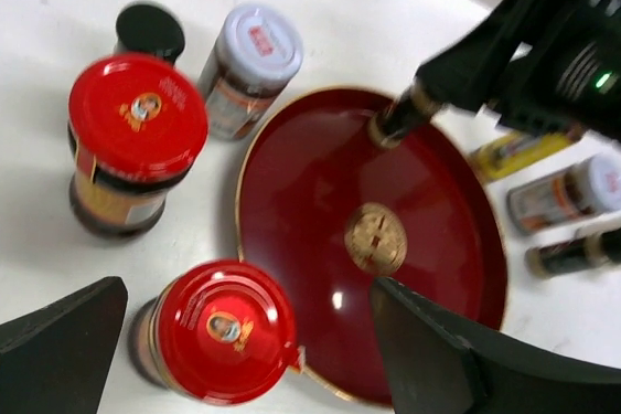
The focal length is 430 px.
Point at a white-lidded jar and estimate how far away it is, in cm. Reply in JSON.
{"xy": [257, 55], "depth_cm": 29.5}
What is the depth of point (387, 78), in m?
0.482
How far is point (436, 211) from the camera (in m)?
0.454
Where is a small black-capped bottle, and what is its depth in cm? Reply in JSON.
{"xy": [147, 29], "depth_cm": 25.4}
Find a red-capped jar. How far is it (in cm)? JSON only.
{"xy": [215, 340], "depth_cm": 19.1}
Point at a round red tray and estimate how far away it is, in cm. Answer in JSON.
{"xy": [335, 211], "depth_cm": 40.2}
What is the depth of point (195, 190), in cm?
35.4
